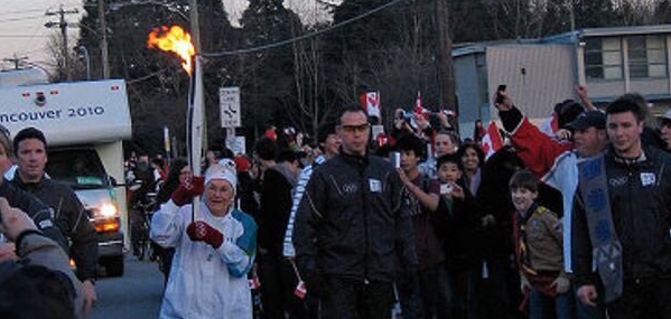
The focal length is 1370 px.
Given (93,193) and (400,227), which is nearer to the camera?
(400,227)

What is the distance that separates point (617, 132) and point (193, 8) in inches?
1143

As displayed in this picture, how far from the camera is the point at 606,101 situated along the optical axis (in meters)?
63.2

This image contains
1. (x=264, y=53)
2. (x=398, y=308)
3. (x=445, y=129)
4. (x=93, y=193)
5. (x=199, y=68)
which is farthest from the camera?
(x=264, y=53)

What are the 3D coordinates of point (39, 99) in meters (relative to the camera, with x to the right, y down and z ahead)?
(-5.16, -1.05, 23.96)

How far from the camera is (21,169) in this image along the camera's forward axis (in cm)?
827

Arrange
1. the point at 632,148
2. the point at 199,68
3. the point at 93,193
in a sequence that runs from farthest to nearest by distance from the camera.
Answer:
the point at 93,193
the point at 199,68
the point at 632,148

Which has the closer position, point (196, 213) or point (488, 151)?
point (196, 213)

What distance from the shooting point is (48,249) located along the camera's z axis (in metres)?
4.52

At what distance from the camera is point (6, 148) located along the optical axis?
22.2ft

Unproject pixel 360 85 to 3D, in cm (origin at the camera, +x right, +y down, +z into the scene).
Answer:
(132, -395, 7322)

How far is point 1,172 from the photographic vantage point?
22.0 ft

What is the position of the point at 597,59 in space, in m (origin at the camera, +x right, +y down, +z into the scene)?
(12.44, -4.73, 64.88)

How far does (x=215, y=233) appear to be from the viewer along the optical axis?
8273 millimetres

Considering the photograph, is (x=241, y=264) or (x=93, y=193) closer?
(x=241, y=264)

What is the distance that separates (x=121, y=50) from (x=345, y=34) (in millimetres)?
12619

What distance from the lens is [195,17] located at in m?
35.7

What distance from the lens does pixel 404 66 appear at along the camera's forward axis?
70.1 meters

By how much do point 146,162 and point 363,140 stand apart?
2413cm

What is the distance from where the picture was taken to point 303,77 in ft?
251

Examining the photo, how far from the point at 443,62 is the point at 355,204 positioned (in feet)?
57.7

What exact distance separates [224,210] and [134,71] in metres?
69.8

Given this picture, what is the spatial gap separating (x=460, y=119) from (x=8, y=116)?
42.9 meters
